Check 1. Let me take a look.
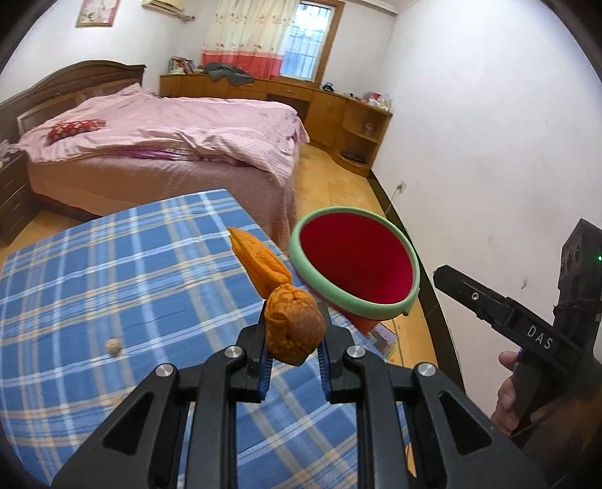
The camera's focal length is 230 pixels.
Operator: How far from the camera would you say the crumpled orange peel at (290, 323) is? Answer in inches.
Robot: 3.2
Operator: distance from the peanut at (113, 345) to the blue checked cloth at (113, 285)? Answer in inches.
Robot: 3.9
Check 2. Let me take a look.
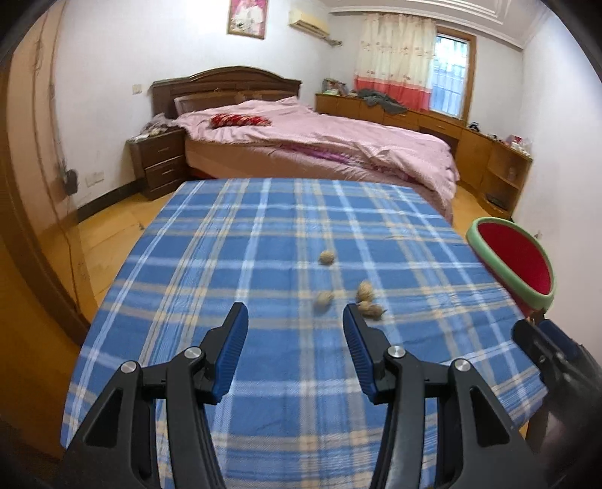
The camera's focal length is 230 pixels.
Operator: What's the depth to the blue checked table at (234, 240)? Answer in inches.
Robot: 12.3
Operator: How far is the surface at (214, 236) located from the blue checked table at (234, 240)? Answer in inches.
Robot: 1.3
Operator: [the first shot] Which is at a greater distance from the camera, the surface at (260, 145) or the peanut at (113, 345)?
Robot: surface at (260, 145)
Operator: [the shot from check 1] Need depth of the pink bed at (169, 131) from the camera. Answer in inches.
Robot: 30.8
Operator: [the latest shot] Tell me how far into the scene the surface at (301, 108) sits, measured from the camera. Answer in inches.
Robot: 93.5
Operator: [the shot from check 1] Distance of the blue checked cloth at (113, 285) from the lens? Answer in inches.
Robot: 9.4
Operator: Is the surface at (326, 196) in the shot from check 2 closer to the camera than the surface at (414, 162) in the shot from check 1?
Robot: Yes
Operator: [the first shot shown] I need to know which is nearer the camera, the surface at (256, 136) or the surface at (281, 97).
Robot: surface at (256, 136)
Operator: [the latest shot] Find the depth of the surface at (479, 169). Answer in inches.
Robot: 82.2
